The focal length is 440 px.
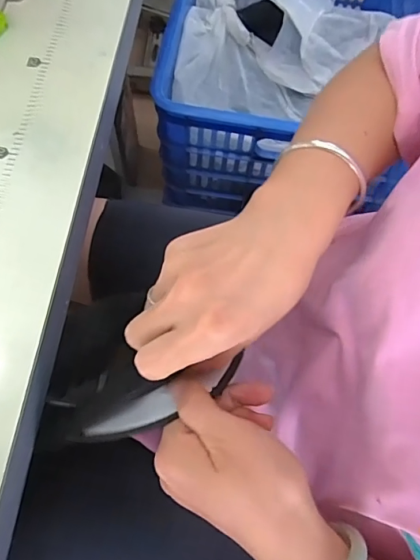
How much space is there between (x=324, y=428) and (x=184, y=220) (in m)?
0.300

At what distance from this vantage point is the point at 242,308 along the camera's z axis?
227 millimetres

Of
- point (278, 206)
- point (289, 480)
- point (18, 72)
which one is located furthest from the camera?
point (18, 72)

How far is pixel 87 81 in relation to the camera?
0.378m

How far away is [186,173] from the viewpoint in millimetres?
712

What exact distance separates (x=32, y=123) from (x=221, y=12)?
54.3 centimetres

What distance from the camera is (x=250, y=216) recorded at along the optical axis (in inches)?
9.66

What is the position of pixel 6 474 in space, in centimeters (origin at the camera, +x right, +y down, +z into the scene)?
(-11.8, 11.2, 25.8)

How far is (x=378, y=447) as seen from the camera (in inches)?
8.97

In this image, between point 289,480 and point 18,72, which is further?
point 18,72

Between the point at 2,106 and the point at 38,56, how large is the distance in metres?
0.064

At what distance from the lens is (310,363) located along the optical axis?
31.6 cm

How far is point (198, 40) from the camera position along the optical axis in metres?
0.702

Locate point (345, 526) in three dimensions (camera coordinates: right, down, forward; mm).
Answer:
(77, 139, 253)

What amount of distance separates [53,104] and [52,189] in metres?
0.081

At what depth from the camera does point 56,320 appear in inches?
12.36

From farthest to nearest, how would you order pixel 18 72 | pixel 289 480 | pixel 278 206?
pixel 18 72, pixel 278 206, pixel 289 480

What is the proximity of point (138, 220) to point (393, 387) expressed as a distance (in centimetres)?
36.7

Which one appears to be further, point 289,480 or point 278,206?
point 278,206

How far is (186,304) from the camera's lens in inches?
8.88

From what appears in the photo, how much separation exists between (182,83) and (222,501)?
60.1cm

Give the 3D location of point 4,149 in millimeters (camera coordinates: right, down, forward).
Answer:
(-159, -101, 340)
